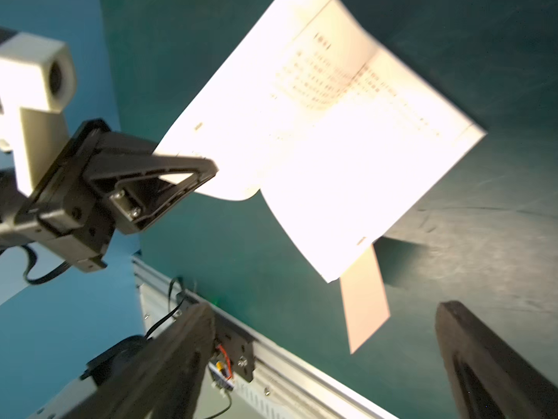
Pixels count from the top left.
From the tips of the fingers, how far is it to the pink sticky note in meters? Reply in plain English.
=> It's 0.148 m.
